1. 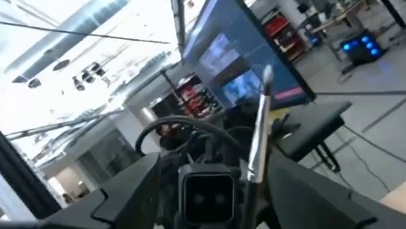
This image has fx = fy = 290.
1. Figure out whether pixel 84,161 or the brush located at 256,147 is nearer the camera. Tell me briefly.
The brush located at 256,147 is nearer the lens.
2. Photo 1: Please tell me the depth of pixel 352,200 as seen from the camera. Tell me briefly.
Pixel 352,200 sits about 0.2 ft away.
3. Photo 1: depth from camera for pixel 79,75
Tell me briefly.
I'd say 13.9 ft.
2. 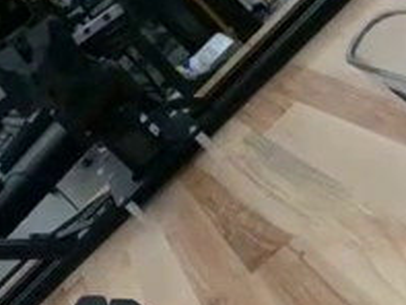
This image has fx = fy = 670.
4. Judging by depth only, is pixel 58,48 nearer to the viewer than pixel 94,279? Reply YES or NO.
YES.
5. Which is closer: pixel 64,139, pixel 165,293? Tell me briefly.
pixel 165,293
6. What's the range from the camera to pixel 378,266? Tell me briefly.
Roughly 1.3 ft.
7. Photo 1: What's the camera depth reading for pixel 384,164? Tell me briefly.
7.5 ft.
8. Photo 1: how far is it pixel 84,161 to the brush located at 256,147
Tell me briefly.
They're about 15.0 ft apart.
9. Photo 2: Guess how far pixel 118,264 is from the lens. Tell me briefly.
About 2.2 ft.
